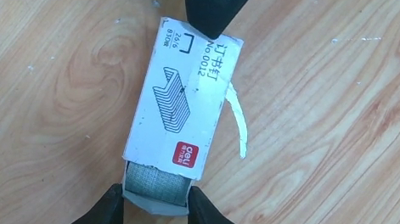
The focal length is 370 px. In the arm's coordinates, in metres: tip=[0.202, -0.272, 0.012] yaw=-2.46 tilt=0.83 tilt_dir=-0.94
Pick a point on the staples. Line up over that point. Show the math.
Staples: at (158, 182)
Going straight down, the gripper lands at: (155, 192)
Offset right in the picture ≈ 0.000 m
Offset up in the picture ≈ 0.005 m
Picture right, in the arm's axes = (cos(yaw), sin(yaw)) = (cos(-2.46), sin(-2.46)) = (-0.777, -0.630)
Picture up, in the arm's axes = (-sin(yaw), cos(yaw)) = (0.630, -0.777)
Move = offset right · picture right + offset up · picture up = 0.000 · (-0.777, -0.630) + 0.005 · (0.630, -0.777) = (0.003, -0.004) m
New position = tip + move = (0.202, -0.272) + (0.003, -0.004) = (0.205, -0.276) m
Distance to move = √(0.003² + (-0.004)²) = 0.005 m
Already lined up (within 0.02 m)? 0.005 < 0.02, so yes
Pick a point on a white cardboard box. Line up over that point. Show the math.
White cardboard box: at (184, 96)
Going straight down, the gripper lands at: (155, 192)
Offset right in the picture ≈ 0.010 m
Offset up in the picture ≈ 0.037 m
Picture right, in the arm's axes = (cos(yaw), sin(yaw)) = (cos(-2.46), sin(-2.46)) = (-0.777, -0.630)
Picture up, in the arm's axes = (-sin(yaw), cos(yaw)) = (0.630, -0.777)
Move = offset right · picture right + offset up · picture up = 0.010 · (-0.777, -0.630) + 0.037 · (0.630, -0.777) = (0.016, -0.035) m
New position = tip + move = (0.202, -0.272) + (0.016, -0.035) = (0.218, -0.307) m
Distance to move = √(0.016² + (-0.035)²) = 0.038 m
Already lined up (within 0.02 m)? 0.038 ≥ 0.02, so no
